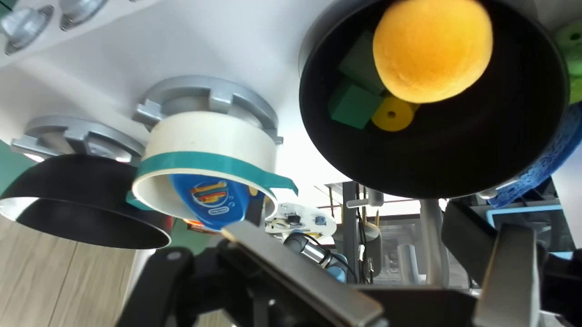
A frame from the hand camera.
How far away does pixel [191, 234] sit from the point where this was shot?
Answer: 272.5 cm
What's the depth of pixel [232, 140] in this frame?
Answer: 25.6 cm
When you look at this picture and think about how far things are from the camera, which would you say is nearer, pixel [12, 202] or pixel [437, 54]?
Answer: pixel [437, 54]
